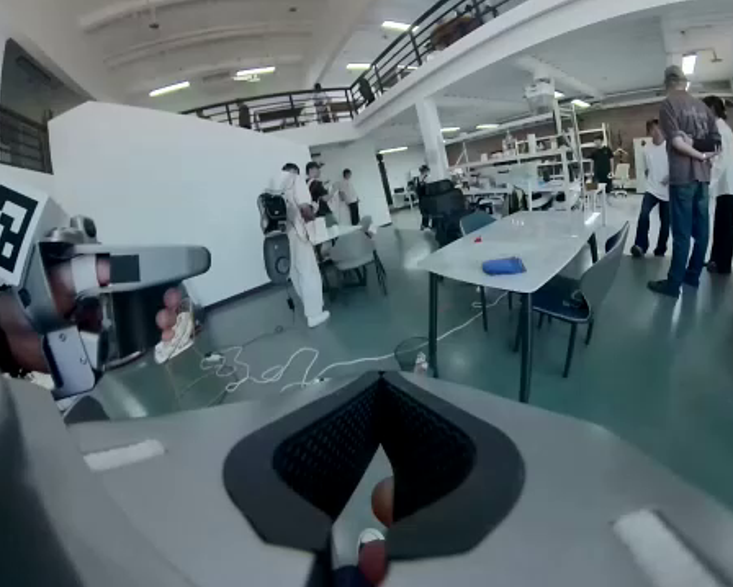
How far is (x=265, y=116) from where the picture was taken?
167.64 inches

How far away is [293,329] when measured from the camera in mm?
2423

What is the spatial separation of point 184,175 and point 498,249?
12.537 feet

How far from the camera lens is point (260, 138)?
3.086 metres

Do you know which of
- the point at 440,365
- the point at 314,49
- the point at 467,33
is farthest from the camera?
the point at 314,49

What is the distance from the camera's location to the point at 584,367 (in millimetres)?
1083

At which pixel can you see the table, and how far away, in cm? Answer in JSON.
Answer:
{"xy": [522, 242], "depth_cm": 106.6}

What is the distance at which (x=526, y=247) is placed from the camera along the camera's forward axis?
1004mm

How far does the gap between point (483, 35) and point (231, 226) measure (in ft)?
13.205

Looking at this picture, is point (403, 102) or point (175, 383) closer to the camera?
point (175, 383)

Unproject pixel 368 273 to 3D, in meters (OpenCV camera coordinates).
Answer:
(0.030, -0.258, 3.286)

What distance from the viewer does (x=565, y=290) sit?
1.067m

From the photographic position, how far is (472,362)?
4.662 ft

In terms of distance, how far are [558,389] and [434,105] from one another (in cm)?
396.1

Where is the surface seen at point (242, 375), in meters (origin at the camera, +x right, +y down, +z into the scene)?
(-0.992, 0.673, 1.907)

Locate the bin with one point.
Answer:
(411, 357)

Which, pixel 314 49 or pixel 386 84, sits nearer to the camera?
pixel 386 84

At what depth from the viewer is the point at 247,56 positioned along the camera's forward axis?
4.790 metres

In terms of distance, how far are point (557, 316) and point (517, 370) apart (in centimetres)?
42.9
